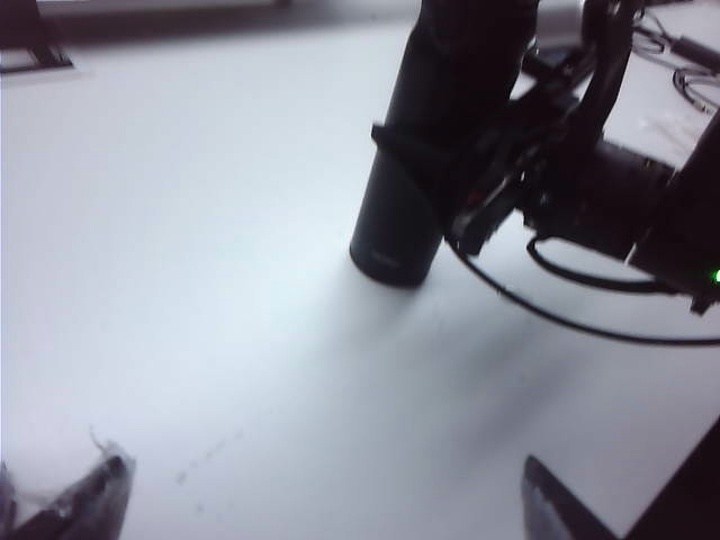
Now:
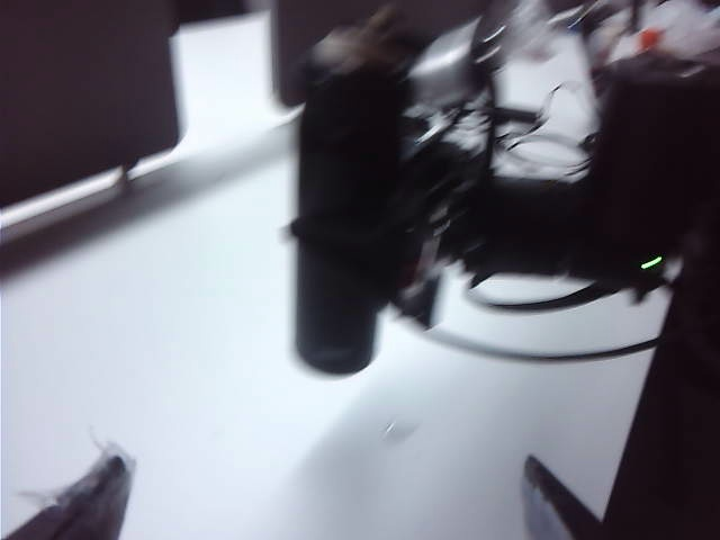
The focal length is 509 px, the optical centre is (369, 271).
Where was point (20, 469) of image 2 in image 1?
[145, 210]
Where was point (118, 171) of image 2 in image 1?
out of view
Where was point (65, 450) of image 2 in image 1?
[189, 208]
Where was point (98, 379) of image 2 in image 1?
[227, 159]
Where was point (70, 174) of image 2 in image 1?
out of view
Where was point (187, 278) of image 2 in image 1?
[323, 99]
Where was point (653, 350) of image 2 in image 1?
out of view
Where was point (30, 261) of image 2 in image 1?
[178, 34]
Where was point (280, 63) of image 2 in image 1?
out of view
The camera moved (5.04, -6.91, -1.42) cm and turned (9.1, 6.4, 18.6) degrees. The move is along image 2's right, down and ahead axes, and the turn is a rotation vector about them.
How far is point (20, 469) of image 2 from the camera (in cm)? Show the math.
In image 1: (145, 210)
Lens distortion: small
Without the rotation = (145, 210) rotated by (-9.1, -6.4, -18.6) degrees = (78, 378)
Parallax in y = 378 - 469 = -91 px
Pixels from centre = 378 - 271 = 107 px
Depth = (focal length · move down - pixels from centre · move ahead) / parallax = (509 · (-6.91) - 107 · (-1.42)) / (-91) = (-3517.19 - (-151.94)) / (-91) = -3365.25 / (-91) = 37.0 cm
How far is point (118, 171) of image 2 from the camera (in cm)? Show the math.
In image 1: out of view, so can't triangulate
Estimated depth ≈ 73.2 cm
